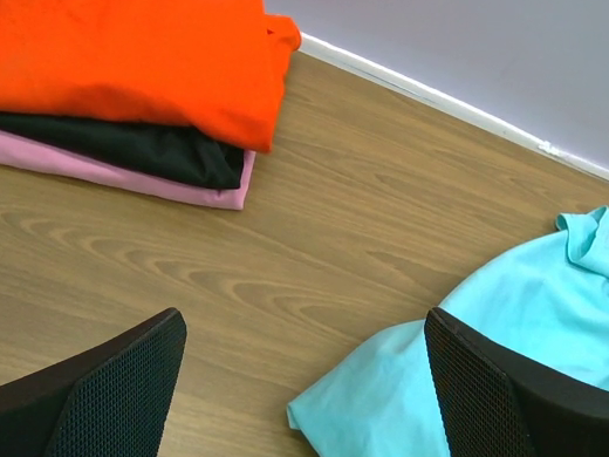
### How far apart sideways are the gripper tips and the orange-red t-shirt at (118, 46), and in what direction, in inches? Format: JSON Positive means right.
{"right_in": -5.8}

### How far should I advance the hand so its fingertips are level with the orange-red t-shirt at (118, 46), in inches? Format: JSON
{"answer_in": 10.4}

